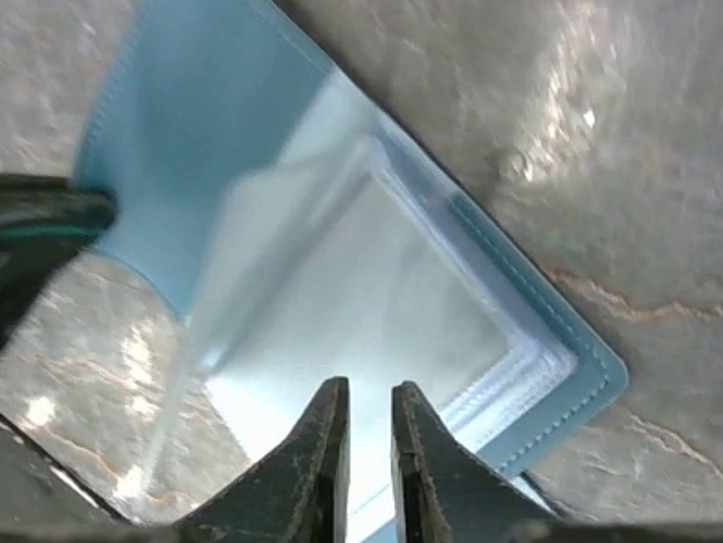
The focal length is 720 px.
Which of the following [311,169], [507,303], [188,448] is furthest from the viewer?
[188,448]

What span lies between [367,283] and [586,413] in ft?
0.21

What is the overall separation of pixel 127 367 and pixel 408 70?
0.16 m

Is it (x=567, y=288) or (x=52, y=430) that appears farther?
(x=52, y=430)

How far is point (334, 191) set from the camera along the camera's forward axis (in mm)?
189

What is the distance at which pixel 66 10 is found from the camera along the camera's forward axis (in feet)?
0.79

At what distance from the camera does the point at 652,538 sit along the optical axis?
33mm

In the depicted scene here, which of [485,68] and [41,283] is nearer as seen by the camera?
[485,68]

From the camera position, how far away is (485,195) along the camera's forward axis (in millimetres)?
166

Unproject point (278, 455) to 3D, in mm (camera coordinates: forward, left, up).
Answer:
(102, 12, -26)

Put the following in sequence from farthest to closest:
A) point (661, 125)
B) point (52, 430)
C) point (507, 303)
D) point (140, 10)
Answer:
point (52, 430) → point (140, 10) → point (507, 303) → point (661, 125)

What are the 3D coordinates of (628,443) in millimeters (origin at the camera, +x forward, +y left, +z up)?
(158, -60, -39)

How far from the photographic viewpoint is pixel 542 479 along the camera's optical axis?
0.17 metres

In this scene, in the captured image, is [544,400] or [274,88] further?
[274,88]

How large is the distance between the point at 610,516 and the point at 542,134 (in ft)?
0.29

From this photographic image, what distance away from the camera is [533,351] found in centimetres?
16.4

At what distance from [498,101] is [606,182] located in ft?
0.10

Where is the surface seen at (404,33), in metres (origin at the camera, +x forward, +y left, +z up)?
(0.170, -0.010, 0.055)

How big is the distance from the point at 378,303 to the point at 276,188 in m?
0.04

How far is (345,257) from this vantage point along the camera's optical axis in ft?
0.63

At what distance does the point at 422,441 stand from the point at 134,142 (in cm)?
15.5

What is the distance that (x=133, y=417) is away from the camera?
26.8 cm

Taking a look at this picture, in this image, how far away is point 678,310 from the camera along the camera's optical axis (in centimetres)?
14.6
